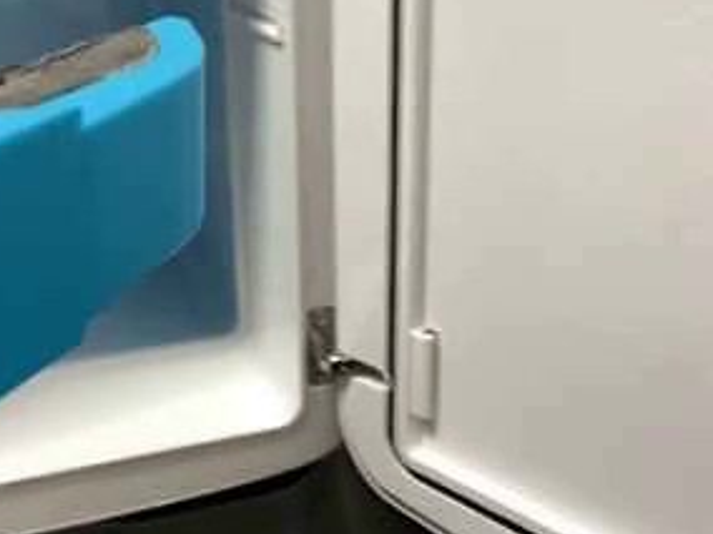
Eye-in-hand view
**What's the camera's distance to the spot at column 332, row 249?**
42.6 centimetres

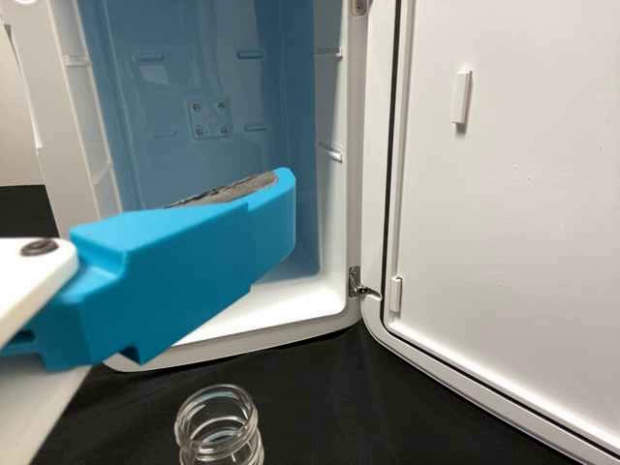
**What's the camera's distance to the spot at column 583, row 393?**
28.2 centimetres

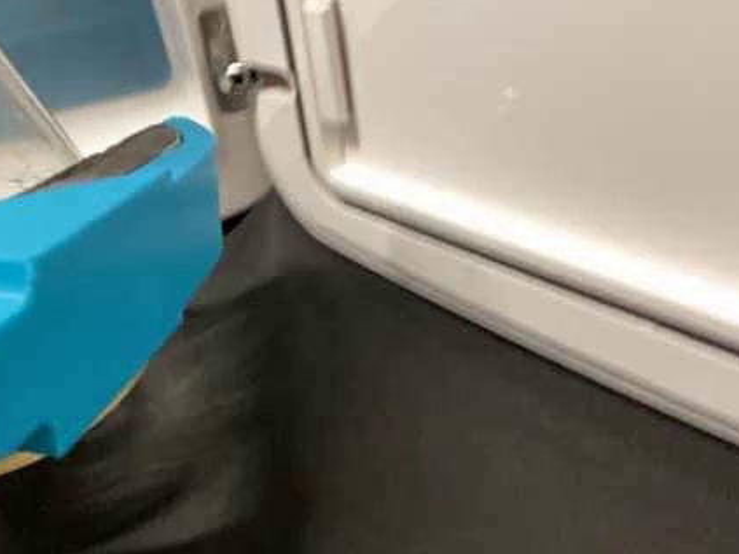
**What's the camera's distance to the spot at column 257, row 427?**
19.3 centimetres

